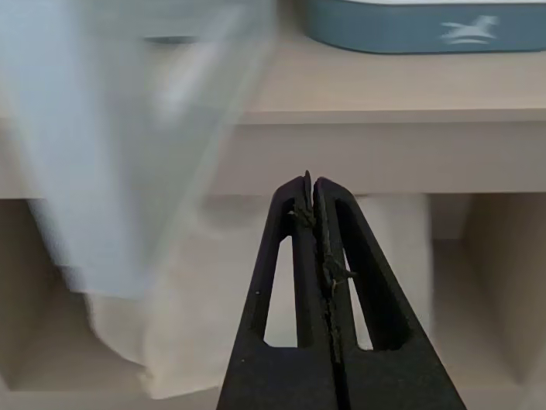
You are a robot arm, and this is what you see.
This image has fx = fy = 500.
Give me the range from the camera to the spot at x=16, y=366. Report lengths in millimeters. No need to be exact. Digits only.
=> 792
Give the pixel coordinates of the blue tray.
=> x=446, y=15
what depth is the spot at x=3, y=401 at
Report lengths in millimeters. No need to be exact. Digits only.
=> 785
